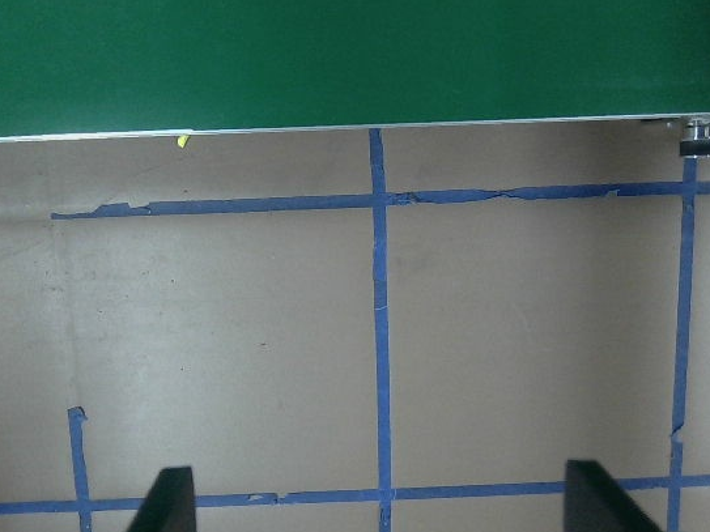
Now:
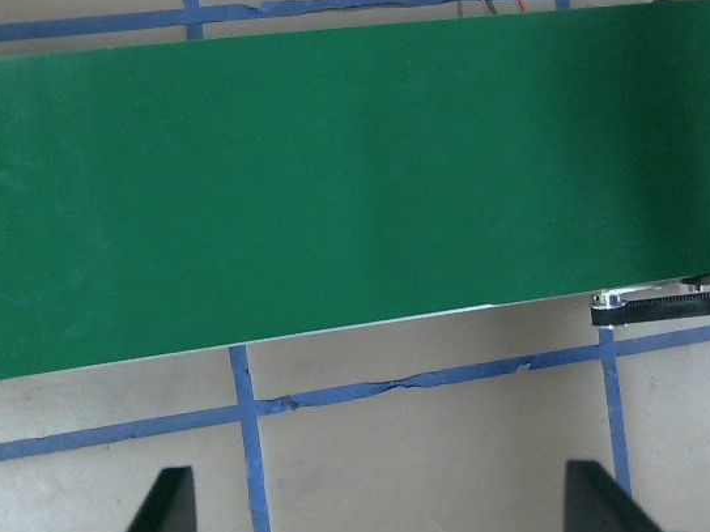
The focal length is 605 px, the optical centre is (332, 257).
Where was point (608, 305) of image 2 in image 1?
[696, 137]
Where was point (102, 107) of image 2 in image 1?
out of view
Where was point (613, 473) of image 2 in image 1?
[677, 293]
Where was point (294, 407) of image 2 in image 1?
[417, 201]
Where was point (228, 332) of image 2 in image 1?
[384, 112]
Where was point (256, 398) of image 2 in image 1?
[387, 190]
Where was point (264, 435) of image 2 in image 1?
[390, 221]
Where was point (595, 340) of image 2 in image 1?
[680, 177]
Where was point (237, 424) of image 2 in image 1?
[370, 209]
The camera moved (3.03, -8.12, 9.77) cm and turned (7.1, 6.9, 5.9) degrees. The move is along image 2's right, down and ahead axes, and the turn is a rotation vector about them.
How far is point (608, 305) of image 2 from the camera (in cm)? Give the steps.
In image 1: (696, 137)
Lens distortion: small
Without the rotation = (696, 137) rotated by (-7.1, -6.9, -5.9) degrees = (588, 188)
Parallax in y = 188 - 305 = -117 px
Pixels from centre = 188 - 257 = -69 px
Depth = (focal length * move down - pixels from centre * move ahead) / parallax = (605 * (-8.12) - (-69) * 9.77) / (-117) = (-4912.6 - (-674.13)) / (-117) = -4238.47 / (-117) = 36.2 cm
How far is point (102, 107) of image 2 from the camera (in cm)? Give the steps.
In image 1: out of view, so can't triangulate
Depth by eye ~ 28.8 cm
